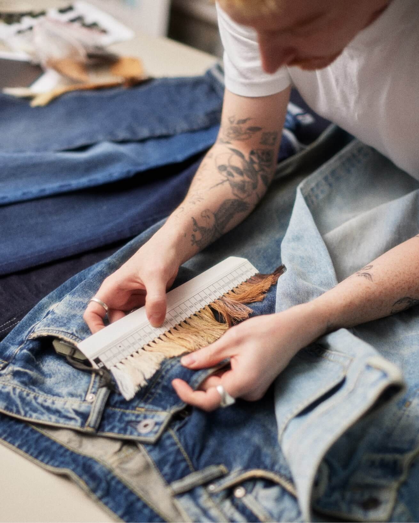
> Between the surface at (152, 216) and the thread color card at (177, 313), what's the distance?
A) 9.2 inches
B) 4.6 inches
A
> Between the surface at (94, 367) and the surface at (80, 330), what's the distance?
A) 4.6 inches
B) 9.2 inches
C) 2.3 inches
C
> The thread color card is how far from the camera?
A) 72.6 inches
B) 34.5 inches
B
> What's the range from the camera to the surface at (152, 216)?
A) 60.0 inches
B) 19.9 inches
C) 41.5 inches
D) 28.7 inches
C
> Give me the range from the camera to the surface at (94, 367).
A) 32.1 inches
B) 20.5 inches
A
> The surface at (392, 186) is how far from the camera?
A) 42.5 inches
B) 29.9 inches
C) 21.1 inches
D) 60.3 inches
A
